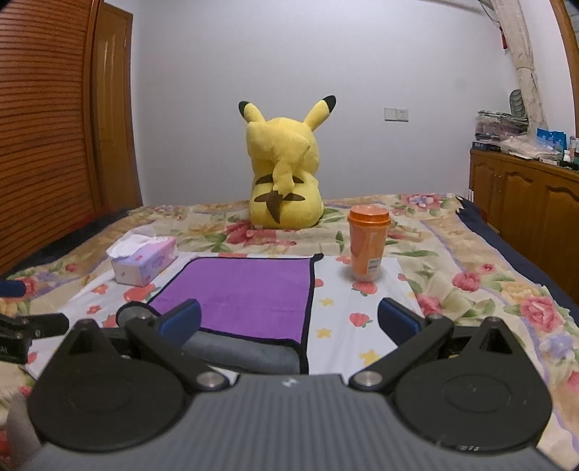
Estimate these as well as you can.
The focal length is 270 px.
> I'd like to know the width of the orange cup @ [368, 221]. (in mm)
Approx. 65 millimeters
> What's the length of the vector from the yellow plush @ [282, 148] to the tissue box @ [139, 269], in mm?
Approx. 497 millimeters
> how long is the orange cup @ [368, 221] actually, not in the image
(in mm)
Approx. 145 millimeters
